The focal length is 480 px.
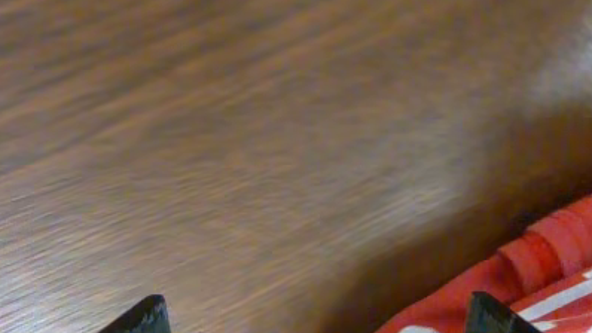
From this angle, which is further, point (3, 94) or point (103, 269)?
point (103, 269)

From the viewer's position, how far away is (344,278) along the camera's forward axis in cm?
16.7

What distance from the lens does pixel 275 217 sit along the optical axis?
152 mm

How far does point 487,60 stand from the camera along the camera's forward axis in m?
0.15

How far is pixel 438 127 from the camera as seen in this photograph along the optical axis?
156mm

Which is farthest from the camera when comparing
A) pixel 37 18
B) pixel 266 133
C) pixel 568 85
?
pixel 568 85

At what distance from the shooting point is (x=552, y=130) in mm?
169

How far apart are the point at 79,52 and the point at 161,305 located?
0.07 metres

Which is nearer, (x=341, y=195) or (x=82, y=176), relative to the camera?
(x=82, y=176)

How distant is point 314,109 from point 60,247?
0.08 m

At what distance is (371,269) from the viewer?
169 mm

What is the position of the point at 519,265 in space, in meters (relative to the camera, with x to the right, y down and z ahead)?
(0.078, 0.034, 0.164)

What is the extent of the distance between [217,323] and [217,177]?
1.98 inches

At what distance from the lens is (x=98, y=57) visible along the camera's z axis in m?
0.12

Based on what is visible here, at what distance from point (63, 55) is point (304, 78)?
0.06 meters

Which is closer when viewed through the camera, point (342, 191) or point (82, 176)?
point (82, 176)

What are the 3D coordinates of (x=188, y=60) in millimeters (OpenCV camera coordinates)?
(-29, -28, 129)

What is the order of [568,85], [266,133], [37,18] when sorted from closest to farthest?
1. [37,18]
2. [266,133]
3. [568,85]

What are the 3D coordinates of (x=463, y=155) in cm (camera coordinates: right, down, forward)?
(5.8, -0.4, 16.3)

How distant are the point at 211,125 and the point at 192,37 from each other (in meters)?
0.02

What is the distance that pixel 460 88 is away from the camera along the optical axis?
153 millimetres

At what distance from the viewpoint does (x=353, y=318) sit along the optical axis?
17.5cm

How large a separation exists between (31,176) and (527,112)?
15.5 cm
